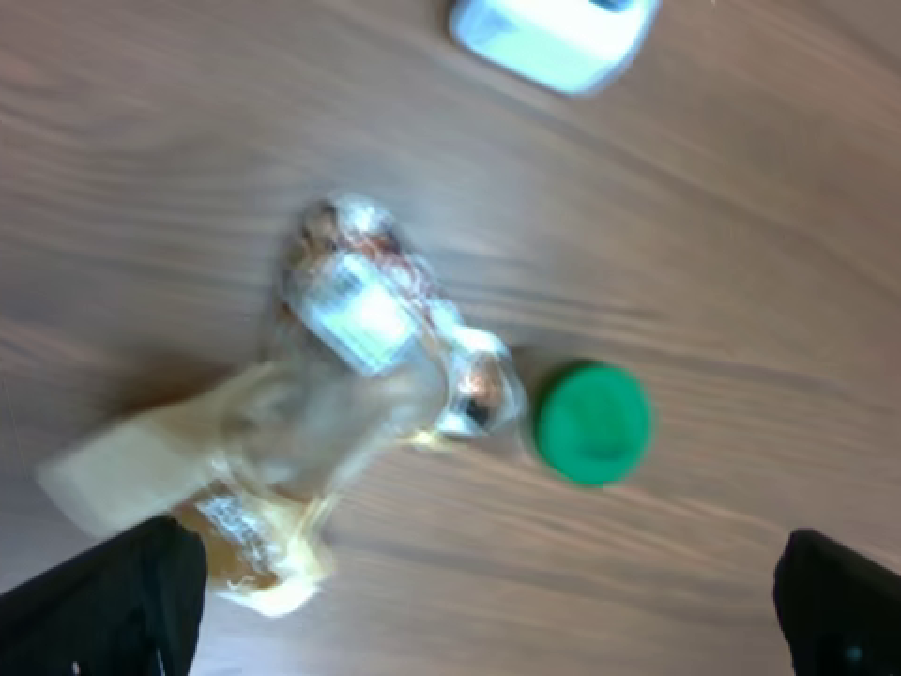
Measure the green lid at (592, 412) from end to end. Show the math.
True span ≈ 6.4 cm
Opposite edges: (592, 363), (592, 485)
Apparent span = 485 - 363 = 122 px
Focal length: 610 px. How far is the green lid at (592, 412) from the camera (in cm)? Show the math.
Depth = focal length · true span / apparent span = 610 · 6.4 / 122 = 32.0 cm
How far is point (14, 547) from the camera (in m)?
0.298
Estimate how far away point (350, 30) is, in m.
0.321
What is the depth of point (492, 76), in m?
0.351
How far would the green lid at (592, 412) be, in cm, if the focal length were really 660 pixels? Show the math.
Depth = focal length · true span / apparent span = 660 · 6.4 / 122 = 34.6 cm
